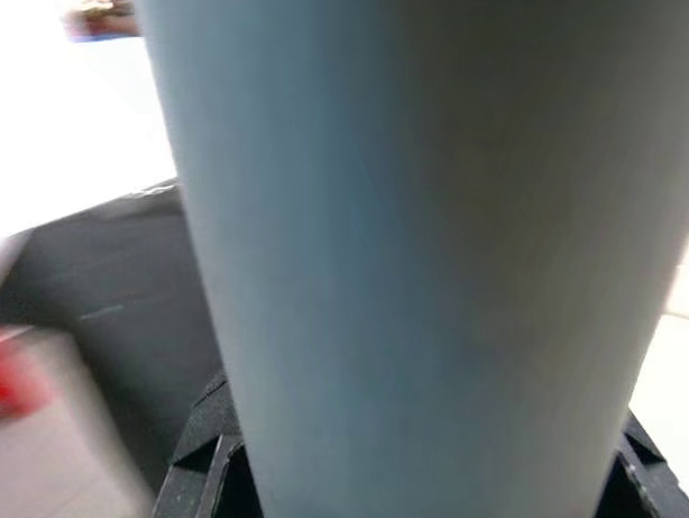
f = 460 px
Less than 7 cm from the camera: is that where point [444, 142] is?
yep
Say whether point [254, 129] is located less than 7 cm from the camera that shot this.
yep
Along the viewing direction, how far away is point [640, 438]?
It's 7 cm away.
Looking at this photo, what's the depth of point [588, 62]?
About 4 cm from the camera.
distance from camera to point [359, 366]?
Roughly 5 cm from the viewpoint.
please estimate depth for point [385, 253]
I'd estimate 4 cm.
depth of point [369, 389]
It's 5 cm away.
